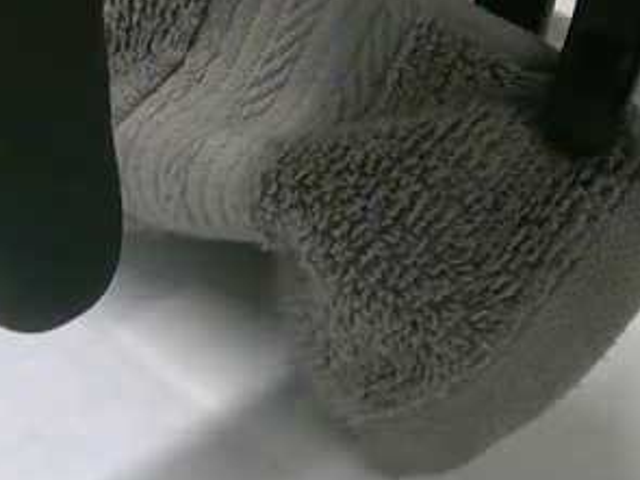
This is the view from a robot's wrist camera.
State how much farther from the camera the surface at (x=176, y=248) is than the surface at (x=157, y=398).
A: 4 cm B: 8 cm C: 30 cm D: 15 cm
A: 4 cm
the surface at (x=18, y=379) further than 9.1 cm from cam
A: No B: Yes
B: Yes
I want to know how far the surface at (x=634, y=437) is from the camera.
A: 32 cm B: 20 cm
B: 20 cm
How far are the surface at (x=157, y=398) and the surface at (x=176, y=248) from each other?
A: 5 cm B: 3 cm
A: 5 cm
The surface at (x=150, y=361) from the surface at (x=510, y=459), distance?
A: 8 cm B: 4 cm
A: 8 cm
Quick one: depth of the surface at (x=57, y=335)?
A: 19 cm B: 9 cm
A: 19 cm
